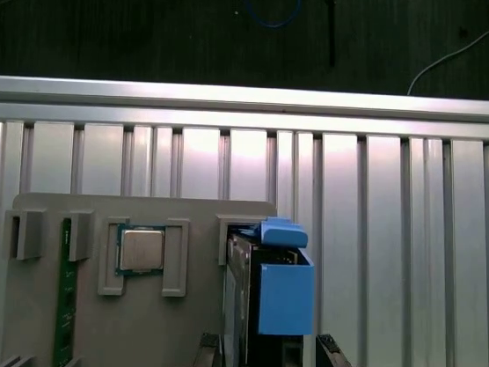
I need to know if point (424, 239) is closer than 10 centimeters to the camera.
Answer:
nope
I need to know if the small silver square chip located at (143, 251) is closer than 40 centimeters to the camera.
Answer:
yep
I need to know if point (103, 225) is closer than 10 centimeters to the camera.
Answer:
nope
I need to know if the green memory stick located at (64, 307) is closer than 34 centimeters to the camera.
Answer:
yep
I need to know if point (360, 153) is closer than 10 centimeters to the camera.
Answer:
nope
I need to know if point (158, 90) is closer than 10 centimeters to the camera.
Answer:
nope
